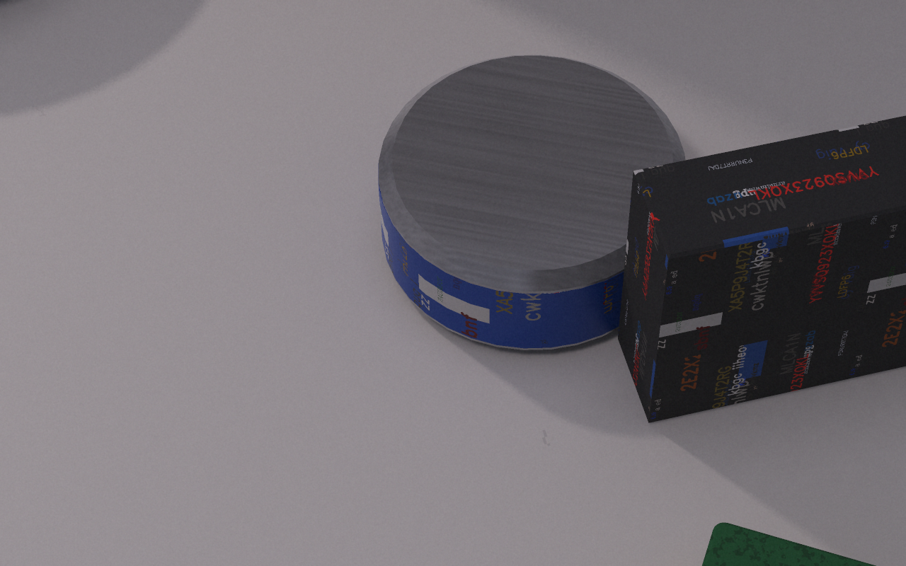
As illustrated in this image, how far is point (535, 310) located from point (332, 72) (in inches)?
4.91

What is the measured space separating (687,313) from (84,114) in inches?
8.26

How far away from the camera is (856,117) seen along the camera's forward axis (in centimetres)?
59.5

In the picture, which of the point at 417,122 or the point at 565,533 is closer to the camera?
the point at 565,533

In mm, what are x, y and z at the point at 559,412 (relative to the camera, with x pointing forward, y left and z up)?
(533, -29, -35)

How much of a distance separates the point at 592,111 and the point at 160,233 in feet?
0.42

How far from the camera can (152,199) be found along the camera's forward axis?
1.902 feet

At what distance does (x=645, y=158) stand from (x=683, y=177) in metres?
0.06

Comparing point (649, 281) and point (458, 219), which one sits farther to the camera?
point (458, 219)

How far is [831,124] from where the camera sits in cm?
59.3

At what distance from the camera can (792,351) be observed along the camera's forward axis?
519mm

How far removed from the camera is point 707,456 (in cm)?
52.4

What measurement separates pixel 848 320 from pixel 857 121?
101 millimetres

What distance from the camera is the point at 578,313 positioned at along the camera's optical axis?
1.737ft

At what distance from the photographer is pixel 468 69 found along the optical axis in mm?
561

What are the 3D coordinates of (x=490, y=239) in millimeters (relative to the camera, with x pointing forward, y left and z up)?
(525, -10, 12)

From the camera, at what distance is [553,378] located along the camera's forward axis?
54.0cm

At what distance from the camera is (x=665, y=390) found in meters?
0.52

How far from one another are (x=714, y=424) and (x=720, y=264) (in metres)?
0.07

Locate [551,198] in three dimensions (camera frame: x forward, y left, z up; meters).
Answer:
(0.533, -0.027, 0.023)

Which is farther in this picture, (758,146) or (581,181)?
(581,181)
